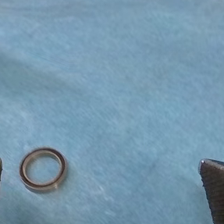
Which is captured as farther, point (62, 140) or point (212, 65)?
point (212, 65)

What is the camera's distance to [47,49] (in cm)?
18.3

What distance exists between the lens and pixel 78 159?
13.6 centimetres

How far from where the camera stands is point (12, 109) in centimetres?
15.3

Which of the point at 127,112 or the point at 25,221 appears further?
the point at 127,112

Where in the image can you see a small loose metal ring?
(43, 168)

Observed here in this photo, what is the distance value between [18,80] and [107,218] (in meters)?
0.09

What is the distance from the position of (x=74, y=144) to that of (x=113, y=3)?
4.51 inches

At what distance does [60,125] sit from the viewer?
0.15 m

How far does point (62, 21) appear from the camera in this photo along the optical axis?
201 mm

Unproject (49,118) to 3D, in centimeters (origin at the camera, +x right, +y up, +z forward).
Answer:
(-3.1, -0.3, 15.0)

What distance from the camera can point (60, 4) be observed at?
0.21 m

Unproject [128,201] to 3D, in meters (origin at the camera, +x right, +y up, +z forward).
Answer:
(0.007, -0.036, 0.124)

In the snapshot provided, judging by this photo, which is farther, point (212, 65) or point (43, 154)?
point (212, 65)

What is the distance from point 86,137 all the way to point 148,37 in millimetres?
79

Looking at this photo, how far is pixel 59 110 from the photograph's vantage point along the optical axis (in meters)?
0.15

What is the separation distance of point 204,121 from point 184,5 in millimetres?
93

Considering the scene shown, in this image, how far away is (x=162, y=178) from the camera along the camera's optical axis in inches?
5.18
